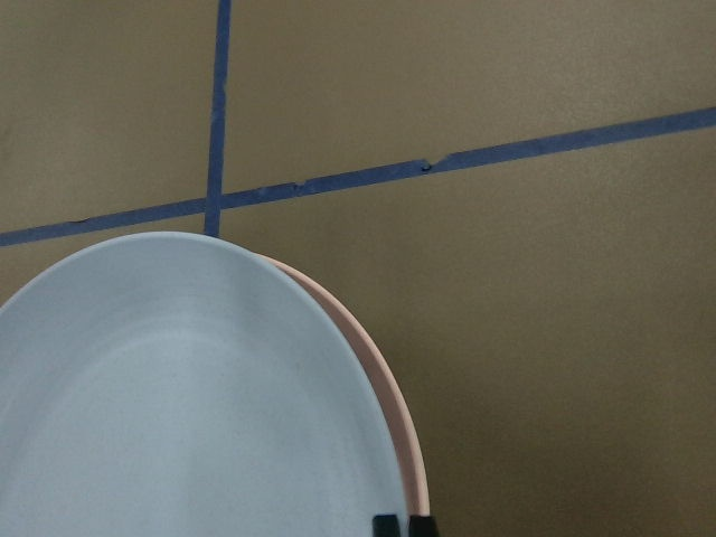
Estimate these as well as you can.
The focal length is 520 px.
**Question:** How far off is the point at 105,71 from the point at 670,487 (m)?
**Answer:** 0.426m.

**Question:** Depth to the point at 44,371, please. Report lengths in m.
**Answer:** 0.227m.

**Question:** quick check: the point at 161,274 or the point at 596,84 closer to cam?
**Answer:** The point at 161,274.

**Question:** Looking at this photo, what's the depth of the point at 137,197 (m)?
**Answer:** 0.332m.

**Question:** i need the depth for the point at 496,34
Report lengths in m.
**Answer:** 0.295m.

